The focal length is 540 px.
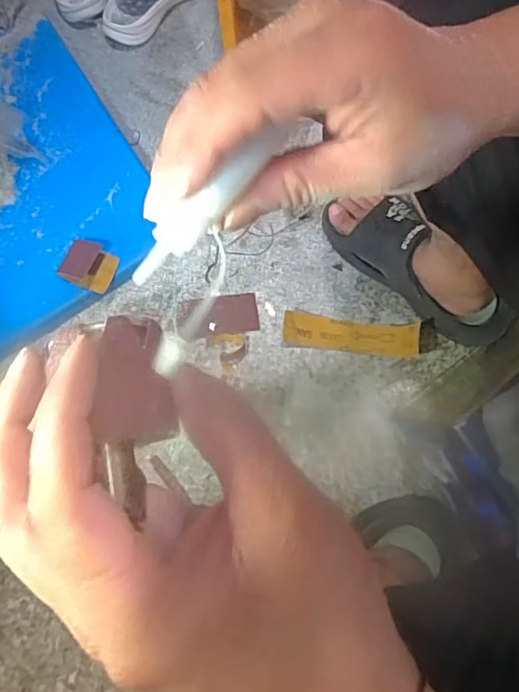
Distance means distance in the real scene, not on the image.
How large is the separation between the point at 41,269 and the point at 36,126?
241mm

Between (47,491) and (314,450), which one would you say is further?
(314,450)

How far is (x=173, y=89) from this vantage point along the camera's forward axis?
33.20 inches

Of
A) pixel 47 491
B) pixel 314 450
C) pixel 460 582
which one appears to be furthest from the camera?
pixel 314 450

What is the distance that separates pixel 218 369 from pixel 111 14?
635 mm

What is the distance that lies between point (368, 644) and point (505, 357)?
0.665 m

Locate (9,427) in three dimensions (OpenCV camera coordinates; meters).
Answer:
(-0.080, 0.022, 0.181)

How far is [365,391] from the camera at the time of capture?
31.73 inches

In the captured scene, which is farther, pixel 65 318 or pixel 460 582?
pixel 65 318

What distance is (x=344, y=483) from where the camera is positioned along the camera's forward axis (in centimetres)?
79.8

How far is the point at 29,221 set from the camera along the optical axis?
783 millimetres

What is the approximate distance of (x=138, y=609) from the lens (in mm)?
158

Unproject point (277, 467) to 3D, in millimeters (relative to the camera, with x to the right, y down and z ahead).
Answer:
(5, 31, 178)

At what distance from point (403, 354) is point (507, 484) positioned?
0.275 metres

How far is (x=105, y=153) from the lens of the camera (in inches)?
31.27

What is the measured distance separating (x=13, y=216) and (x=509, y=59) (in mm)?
758

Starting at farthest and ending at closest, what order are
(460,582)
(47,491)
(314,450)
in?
(314,450), (460,582), (47,491)

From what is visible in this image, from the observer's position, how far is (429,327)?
0.791m

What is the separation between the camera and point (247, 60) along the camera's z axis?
150mm

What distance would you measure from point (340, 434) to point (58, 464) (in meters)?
0.668

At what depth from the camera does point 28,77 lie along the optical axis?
0.802 meters

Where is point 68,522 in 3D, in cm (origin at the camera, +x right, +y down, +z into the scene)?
(-5.0, 4.1, 15.5)
